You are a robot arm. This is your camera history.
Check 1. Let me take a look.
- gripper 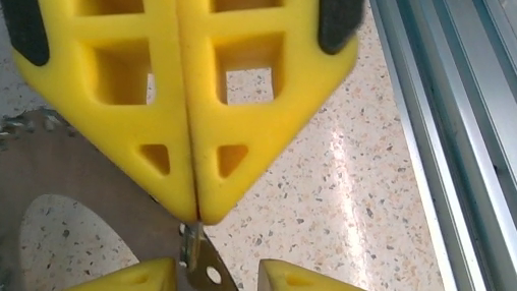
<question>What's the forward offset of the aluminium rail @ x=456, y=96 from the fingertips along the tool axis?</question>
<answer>approximately 0.165 metres</answer>
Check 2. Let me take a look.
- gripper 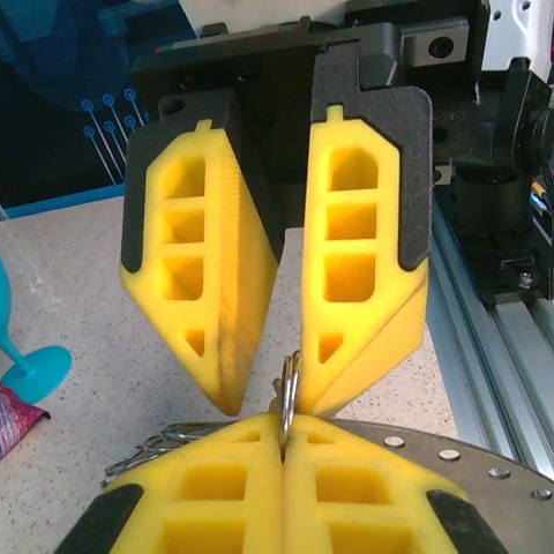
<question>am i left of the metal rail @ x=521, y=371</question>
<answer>yep</answer>
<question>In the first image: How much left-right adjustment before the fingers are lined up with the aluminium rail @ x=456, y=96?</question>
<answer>0.148 metres right</answer>
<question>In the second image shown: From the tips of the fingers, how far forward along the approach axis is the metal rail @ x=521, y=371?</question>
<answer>approximately 0.181 metres</answer>
